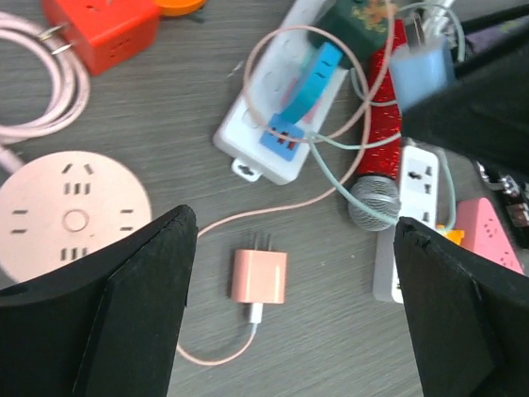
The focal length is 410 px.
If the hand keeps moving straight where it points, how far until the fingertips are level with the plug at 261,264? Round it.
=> 8 centimetres.
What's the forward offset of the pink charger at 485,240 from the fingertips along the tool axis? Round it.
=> 14 centimetres.
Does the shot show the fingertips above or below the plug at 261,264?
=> Above.
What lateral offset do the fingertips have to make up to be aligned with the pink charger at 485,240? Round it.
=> Right 20 centimetres.
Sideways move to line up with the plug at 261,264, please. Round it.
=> Left 3 centimetres.
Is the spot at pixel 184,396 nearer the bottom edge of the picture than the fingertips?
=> Yes.
